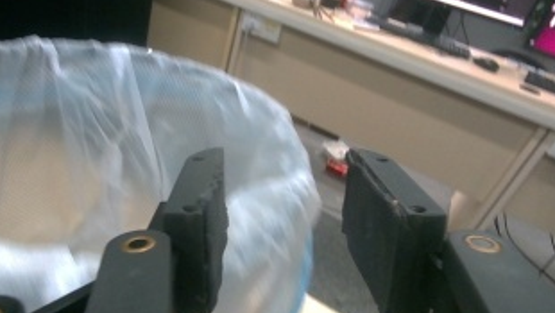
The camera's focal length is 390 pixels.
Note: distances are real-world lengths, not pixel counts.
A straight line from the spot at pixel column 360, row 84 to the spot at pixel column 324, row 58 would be 0.17 meters long.
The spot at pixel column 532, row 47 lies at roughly 1.51 meters from the camera.
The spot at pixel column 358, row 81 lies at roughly 1.46 meters from the camera.
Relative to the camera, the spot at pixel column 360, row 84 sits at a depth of 1.46 meters.
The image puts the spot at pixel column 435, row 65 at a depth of 1.31 meters.
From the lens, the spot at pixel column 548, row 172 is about 1.32 meters away.
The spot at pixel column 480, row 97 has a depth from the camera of 1.29 meters.
